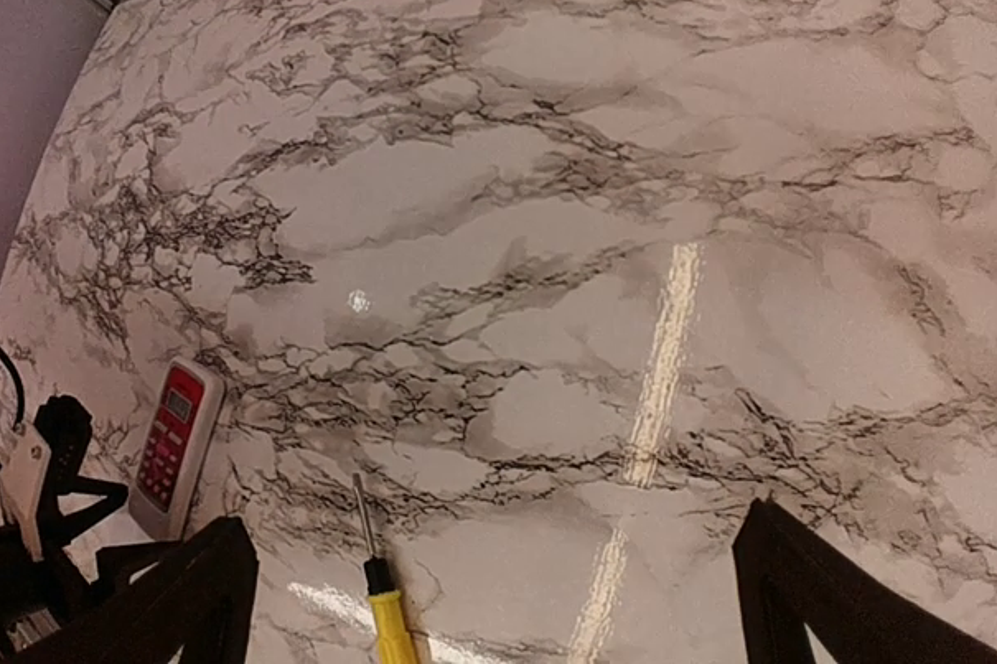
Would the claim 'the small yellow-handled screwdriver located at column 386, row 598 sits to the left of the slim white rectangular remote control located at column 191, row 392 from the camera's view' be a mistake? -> yes
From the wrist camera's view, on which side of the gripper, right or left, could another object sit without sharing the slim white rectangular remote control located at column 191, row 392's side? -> right
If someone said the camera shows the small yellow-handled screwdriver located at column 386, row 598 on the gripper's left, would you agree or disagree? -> agree
